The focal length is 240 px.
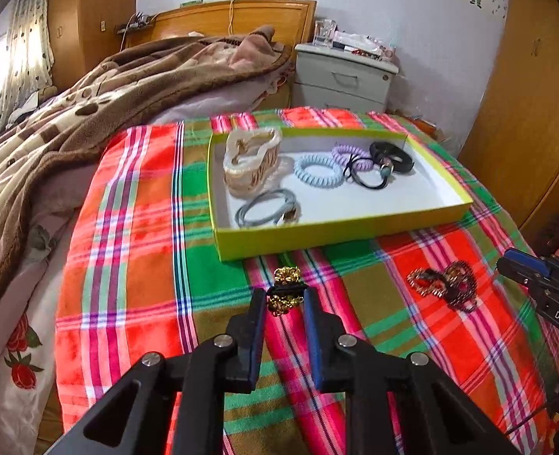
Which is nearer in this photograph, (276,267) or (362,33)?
(276,267)

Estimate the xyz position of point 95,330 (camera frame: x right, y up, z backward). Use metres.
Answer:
(-0.133, -0.072, -0.122)

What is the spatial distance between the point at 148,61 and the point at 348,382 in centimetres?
134.5

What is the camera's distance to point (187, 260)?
17.3 centimetres

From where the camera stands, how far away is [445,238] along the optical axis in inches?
8.30

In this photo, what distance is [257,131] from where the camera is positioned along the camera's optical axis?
244 mm

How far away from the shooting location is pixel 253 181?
215 mm

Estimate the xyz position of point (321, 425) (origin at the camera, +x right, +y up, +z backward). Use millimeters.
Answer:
(24, -117, -104)

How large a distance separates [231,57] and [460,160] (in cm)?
137.7

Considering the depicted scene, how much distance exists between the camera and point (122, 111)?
0.37m

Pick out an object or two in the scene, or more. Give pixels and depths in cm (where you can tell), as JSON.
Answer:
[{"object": "yellow-green box", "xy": [338, 234], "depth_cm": 18.1}, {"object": "black band", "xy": [392, 156]}, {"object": "gold-beaded black hair tie", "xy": [286, 291]}, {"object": "brown quilt", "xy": [74, 121]}]

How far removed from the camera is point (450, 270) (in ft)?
0.59

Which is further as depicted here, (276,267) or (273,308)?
(276,267)

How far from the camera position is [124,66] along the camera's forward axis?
0.78 metres

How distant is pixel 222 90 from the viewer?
529 millimetres

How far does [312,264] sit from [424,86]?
1373 millimetres

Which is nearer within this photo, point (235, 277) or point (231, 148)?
point (235, 277)

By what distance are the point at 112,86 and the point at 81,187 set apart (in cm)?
65.1
